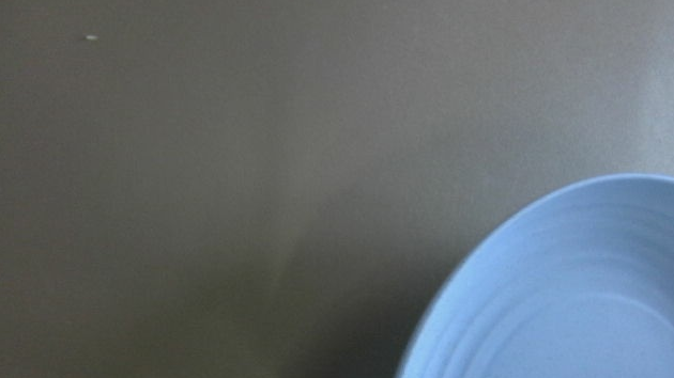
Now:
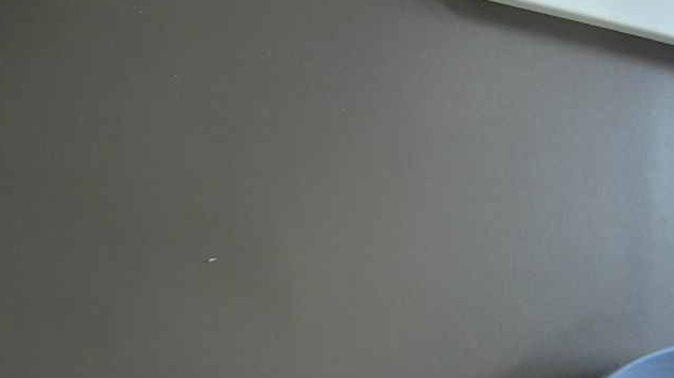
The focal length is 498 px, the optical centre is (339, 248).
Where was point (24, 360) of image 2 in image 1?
out of view
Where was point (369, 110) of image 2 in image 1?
out of view
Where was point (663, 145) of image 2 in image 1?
[666, 41]
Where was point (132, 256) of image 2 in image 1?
[7, 30]
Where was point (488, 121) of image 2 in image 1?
out of view
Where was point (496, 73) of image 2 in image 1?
out of view
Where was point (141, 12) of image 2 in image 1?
out of view
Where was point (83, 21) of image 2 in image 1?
out of view
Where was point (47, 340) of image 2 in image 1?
out of view
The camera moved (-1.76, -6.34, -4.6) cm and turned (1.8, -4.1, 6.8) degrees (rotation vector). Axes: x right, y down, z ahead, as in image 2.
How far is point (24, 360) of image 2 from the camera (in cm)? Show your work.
Match in image 1: out of view, so can't triangulate
Depth by eye: about 22.3 cm
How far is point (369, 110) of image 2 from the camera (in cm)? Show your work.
Match in image 1: out of view, so can't triangulate
Depth by eye: about 26.9 cm
